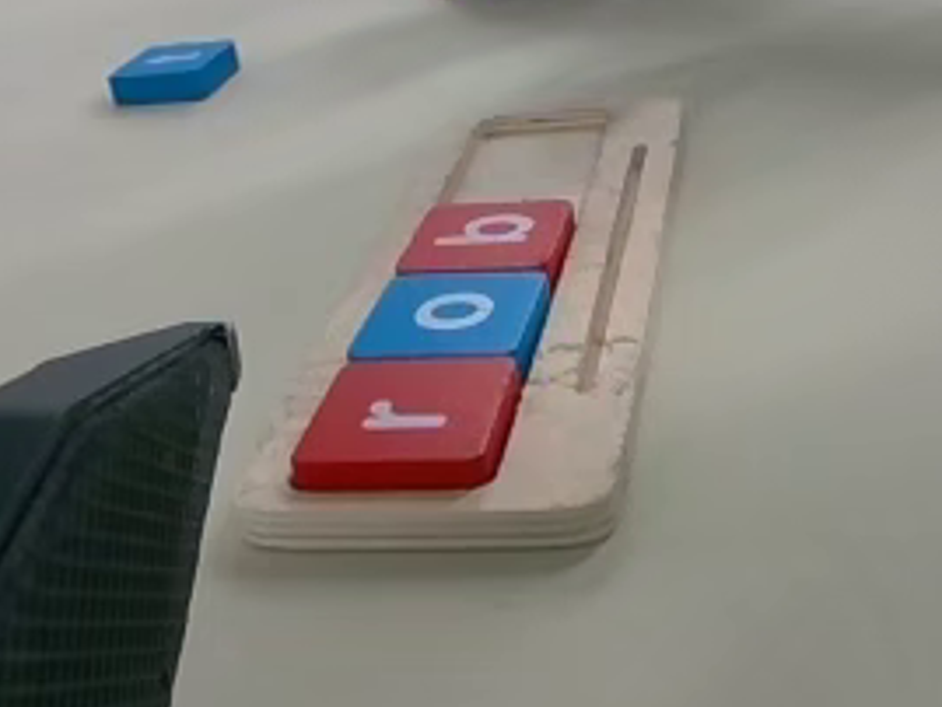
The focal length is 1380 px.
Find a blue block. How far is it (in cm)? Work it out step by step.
Location: (173, 75)
Edge pixels: (109, 78), (235, 68)
Apparent size = √((235 - 109)² + (78 - 68)²) = 126 px
Real size ≈ 4.0 cm
Depth = focal length · real size / apparent size = 1380 · 4.0 / 126 = 43.8 cm
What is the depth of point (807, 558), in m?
0.221
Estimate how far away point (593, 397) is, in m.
0.244
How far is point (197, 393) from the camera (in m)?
0.097
